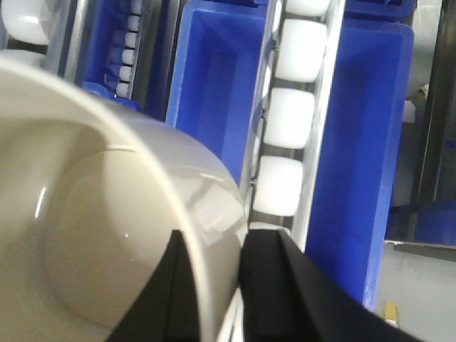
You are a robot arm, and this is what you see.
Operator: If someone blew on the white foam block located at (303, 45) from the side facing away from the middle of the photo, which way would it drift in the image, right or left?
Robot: left
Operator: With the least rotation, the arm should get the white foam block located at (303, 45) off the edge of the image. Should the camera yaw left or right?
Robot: left
